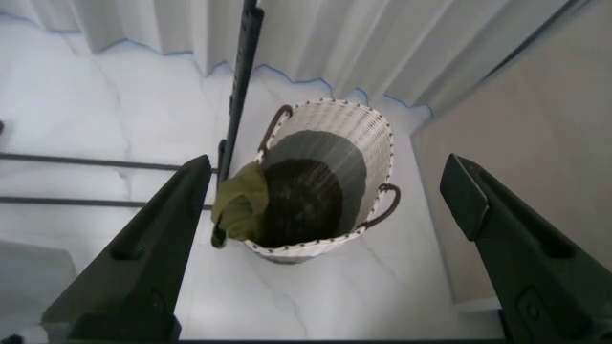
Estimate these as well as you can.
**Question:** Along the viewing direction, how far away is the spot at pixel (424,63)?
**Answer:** approximately 1.33 meters

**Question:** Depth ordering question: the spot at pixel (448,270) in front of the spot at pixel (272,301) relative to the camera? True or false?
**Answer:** false

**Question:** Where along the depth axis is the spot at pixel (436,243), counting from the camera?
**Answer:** approximately 1.31 meters

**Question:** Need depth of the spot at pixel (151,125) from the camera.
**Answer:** approximately 1.16 meters

